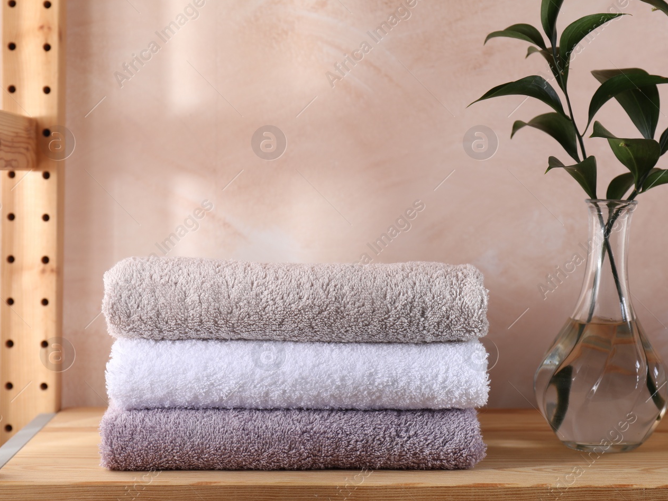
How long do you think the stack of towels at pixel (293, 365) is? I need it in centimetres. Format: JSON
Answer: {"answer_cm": 30.6}
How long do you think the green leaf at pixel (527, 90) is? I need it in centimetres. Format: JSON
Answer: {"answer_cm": 8.2}
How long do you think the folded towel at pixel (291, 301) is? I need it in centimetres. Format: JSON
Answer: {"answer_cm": 31.0}
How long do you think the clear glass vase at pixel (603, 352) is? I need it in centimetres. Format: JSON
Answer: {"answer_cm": 21.8}
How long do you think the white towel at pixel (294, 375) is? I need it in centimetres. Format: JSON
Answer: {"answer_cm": 31.1}
